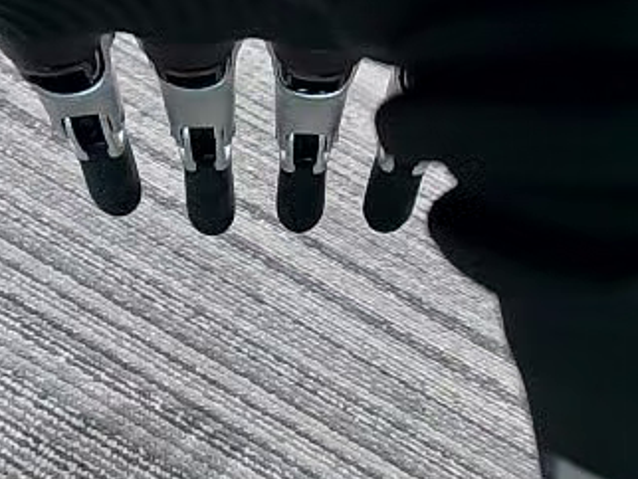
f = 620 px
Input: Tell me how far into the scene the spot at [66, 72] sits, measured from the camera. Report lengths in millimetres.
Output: 124 mm
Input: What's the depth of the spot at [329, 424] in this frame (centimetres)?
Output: 30.7 cm
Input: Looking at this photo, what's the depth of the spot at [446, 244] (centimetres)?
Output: 7.0 cm
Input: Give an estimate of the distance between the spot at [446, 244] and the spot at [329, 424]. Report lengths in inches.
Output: 10.0 in
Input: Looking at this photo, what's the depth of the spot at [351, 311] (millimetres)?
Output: 382 mm
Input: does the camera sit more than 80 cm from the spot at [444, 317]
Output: no
